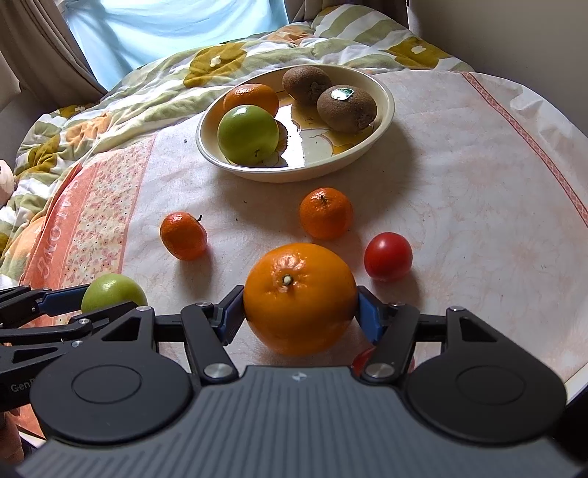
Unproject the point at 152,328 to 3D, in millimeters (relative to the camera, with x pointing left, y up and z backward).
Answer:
(46, -32, -73)

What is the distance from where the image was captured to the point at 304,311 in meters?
0.108

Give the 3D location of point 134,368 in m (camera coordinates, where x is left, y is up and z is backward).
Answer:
(0.039, -0.034, -0.050)

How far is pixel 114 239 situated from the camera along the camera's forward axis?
0.241 meters

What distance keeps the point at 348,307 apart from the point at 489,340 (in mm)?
64

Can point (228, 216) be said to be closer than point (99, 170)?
Yes

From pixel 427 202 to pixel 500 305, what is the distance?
100mm

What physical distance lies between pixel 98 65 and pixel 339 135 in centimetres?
168.3

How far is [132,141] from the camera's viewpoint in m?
0.715

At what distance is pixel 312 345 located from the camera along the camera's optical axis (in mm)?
113

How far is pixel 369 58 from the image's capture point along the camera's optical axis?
2.184ft

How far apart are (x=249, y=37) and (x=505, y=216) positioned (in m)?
1.304

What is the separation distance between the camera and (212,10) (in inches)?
41.66

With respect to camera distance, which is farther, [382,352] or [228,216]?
[228,216]

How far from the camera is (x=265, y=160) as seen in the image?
249 millimetres

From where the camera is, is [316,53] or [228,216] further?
[316,53]

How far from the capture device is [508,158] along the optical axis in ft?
0.701

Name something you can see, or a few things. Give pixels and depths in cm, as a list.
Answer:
- bowl (386, 107): 23.3 cm
- cloth (459, 184): 20.7 cm
